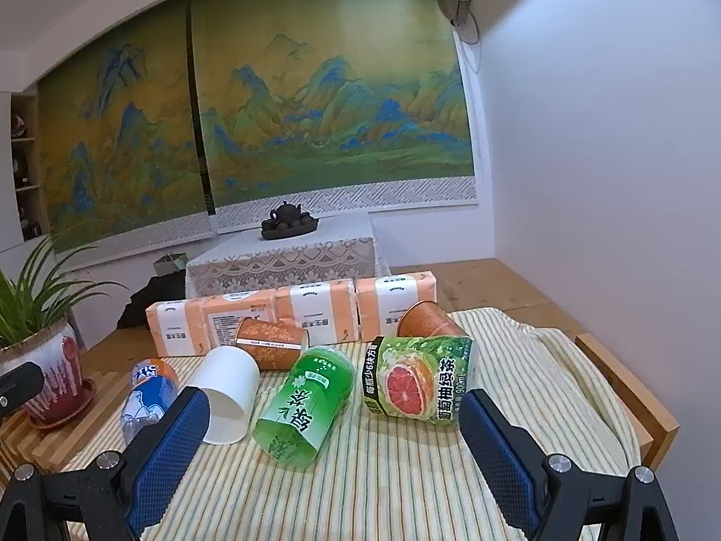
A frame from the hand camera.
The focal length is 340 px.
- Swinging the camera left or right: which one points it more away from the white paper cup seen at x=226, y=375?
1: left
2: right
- 2
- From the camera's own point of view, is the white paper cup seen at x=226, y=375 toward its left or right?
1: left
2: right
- 1
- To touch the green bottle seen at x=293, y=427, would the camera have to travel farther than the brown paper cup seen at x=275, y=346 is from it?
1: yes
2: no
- 2
